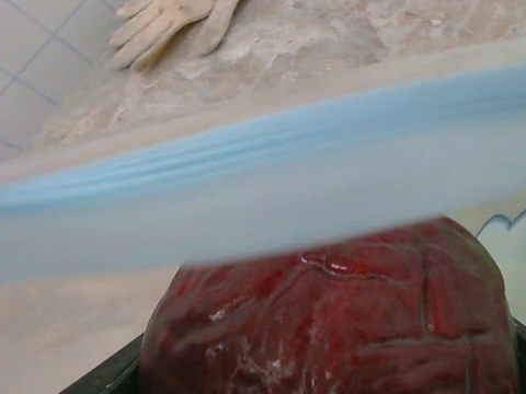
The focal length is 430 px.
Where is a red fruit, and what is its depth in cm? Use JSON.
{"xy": [374, 339], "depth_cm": 6.9}
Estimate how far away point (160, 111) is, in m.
0.421
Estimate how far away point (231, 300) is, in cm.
7.6
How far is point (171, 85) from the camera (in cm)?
43.1
